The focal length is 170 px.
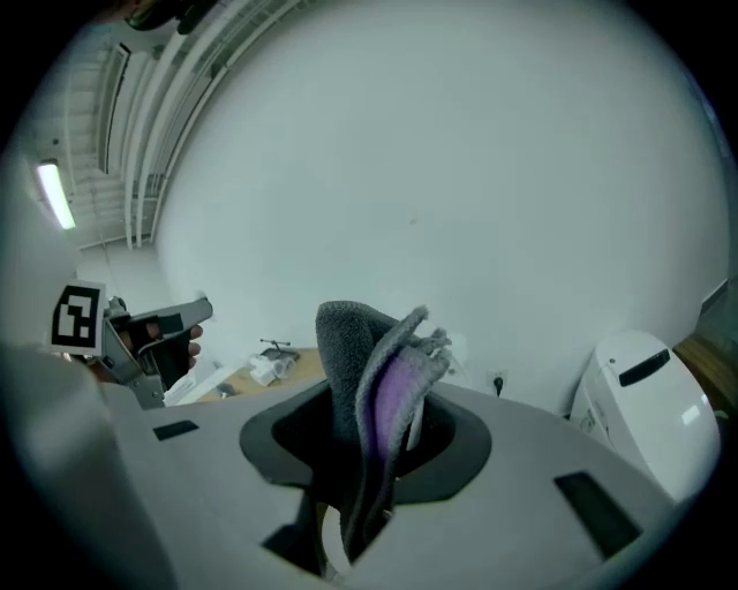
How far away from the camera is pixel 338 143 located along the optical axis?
1.564ft

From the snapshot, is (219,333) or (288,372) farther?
(219,333)

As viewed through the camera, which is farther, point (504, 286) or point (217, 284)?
point (217, 284)

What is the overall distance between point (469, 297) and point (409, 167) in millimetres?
429

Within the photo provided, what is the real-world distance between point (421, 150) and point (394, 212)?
0.666 ft

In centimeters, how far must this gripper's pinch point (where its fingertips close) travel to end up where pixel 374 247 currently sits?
48.3

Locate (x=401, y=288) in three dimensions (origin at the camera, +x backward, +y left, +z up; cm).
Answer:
(-55.7, -10.3, 0.8)

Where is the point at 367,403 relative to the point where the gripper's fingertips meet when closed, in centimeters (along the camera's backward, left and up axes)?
(2.9, -0.6, -0.3)

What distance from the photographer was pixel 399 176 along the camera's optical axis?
1.496ft

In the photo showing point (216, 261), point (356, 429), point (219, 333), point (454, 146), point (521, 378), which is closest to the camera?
point (356, 429)

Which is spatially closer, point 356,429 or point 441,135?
point 356,429

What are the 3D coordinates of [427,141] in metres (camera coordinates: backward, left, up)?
(-0.395, -0.165, 0.432)

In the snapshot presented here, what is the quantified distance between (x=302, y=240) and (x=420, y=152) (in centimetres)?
50.2

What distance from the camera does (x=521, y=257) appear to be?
0.403 m

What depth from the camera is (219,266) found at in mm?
914

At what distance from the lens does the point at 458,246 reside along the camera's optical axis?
18.18 inches

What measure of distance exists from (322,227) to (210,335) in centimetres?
168.0

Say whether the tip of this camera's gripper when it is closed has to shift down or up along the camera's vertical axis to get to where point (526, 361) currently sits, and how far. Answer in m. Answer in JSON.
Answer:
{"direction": "down", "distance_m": 0.195}

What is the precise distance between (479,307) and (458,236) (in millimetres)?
225

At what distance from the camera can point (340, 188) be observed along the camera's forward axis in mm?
524

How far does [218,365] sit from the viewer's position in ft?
4.715

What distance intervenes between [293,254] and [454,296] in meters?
0.617

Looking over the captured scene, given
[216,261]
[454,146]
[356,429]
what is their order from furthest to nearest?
[216,261] → [454,146] → [356,429]

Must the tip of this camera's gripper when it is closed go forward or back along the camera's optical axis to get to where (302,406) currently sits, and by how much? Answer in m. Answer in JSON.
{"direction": "back", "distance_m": 0.039}

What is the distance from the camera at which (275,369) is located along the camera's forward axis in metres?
0.621

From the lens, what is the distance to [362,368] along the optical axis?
0.086 m

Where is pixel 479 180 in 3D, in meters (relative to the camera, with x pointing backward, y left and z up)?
(-0.386, -0.301, 0.307)
